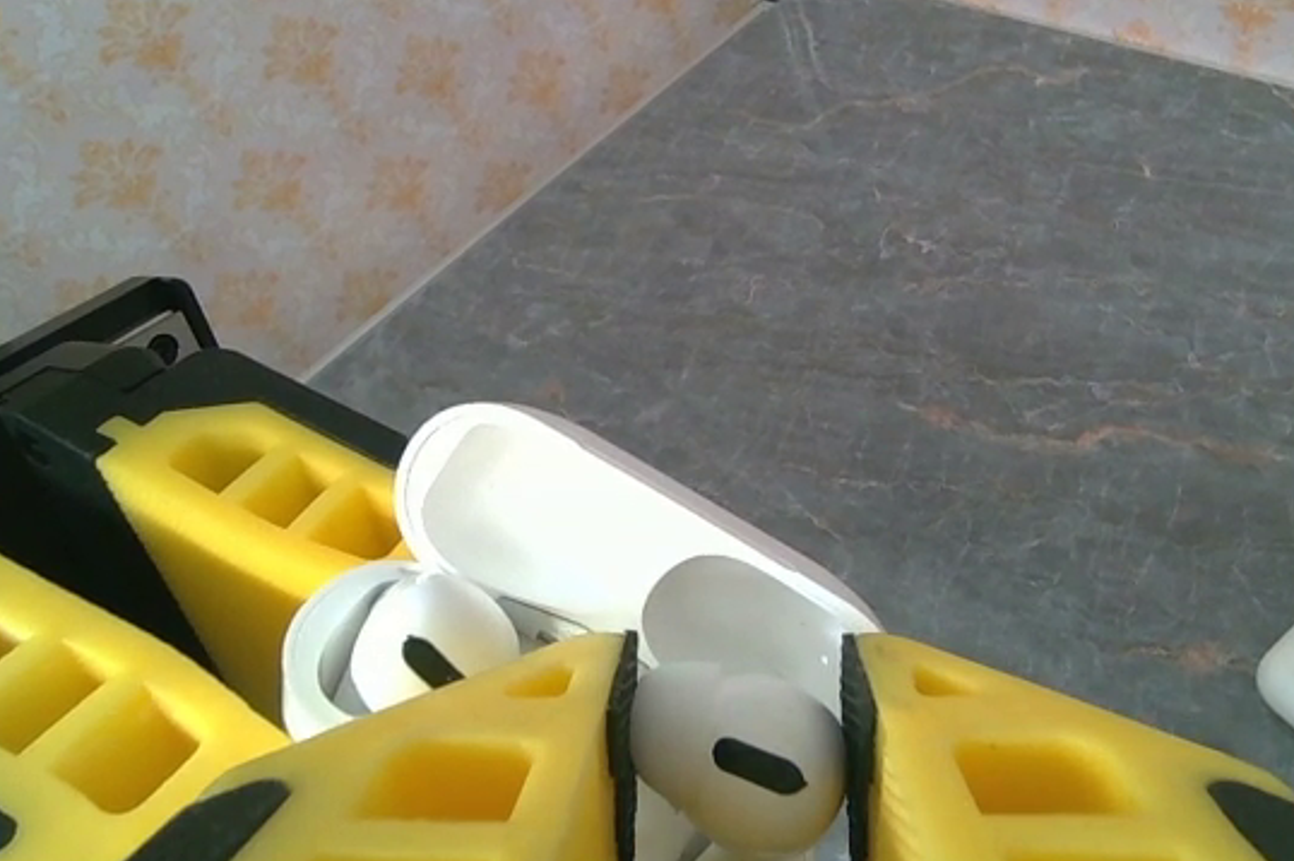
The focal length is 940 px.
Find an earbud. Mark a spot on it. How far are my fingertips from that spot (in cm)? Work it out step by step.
Where the fingertips would meet: at (747, 680), depth ≈ 9.3 cm
Earbud: at (734, 749), depth ≈ 8.4 cm
Forward = object depth − fingertip depth = 8.4 − 9.3 = -0.9 cm
Right of the fingertips ≈ -0.1 cm
Down from the fingertips ≈ 0.3 cm
Distance = √(forward² + right² + down²) = √((-0.9)² + (-0.1)² + 0.3²) = 1.0 cm
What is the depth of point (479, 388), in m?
0.606
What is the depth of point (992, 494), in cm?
45.3
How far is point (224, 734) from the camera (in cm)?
9.7
